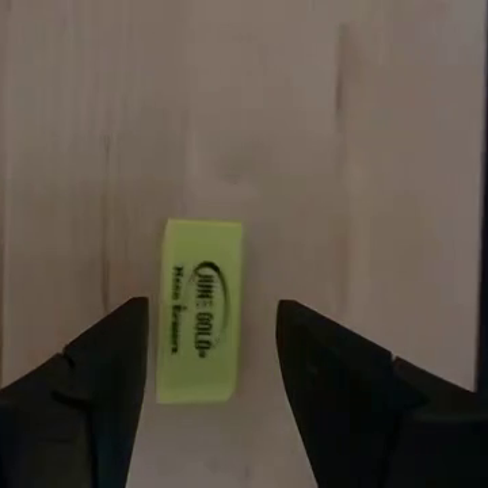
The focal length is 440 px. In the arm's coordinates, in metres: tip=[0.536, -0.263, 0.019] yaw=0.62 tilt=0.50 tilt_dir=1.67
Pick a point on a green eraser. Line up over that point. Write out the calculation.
Green eraser: pixel (201, 259)
Spot straight below the gripper: (203, 320)
Error right in the picture ≈ -0.001 m
Error up in the picture ≈ 0.016 m
Picture right, in the arm's axes = (cos(yaw), sin(yaw)) = (cos(0.62), sin(0.62)) = (0.814, 0.581)
Picture up, in the arm's axes = (-sin(yaw), cos(yaw)) = (-0.581, 0.814)
Move = error right × picture right + error up × picture up = -0.001 × (0.814, 0.581) + 0.016 × (-0.581, 0.814) = (-0.010, 0.012) m
Target = tip + move = (0.536, -0.263) + (-0.010, 0.012) = (0.526, -0.251) m
Distance to move = √((-0.010)² + 0.012²) = 0.016 m
Already lined up (within 0.02 m)? 0.016 < 0.02, so yes
